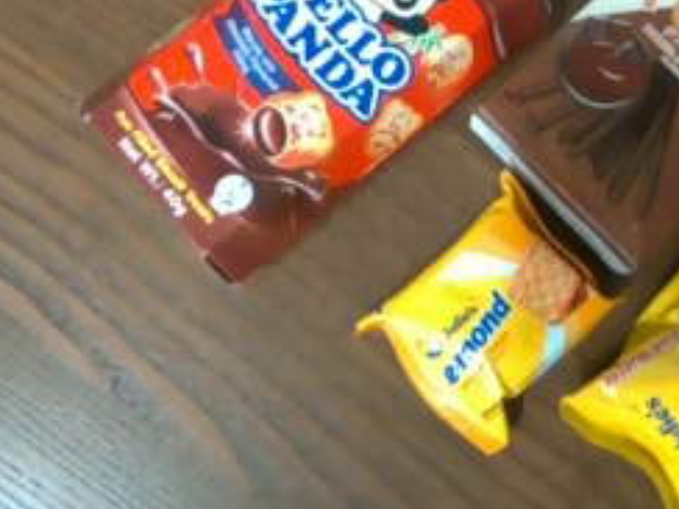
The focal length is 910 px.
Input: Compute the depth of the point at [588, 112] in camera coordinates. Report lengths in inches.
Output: Estimated at 11.7 inches.
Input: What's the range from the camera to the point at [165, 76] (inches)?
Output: Looks like 11.1 inches.
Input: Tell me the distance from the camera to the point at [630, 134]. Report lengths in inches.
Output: The depth is 11.7 inches.
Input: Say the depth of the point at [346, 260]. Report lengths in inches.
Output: That's 12.6 inches.
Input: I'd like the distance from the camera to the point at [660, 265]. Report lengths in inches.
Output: Approximately 12.7 inches.
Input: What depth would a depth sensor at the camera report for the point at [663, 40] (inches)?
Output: 11.8 inches, roughly.
